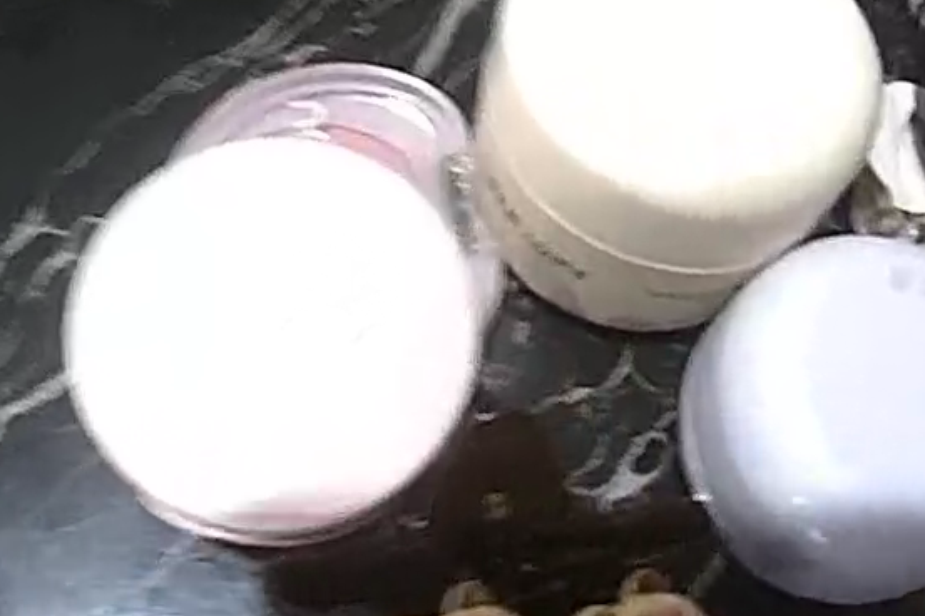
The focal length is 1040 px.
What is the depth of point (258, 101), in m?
0.143
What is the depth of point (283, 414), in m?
0.110
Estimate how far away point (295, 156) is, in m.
0.119
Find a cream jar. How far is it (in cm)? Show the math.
Location: (684, 77)
Edge pixels: (489, 56), (852, 178)
Size in pixels = √((852 - 489)² + (178 - 56)²) = 383 px
Physical size ≈ 4.6 cm
Distance from the camera = focal length × physical size / size in pixels = 1040 × 4.6 / 383 = 12.5 cm
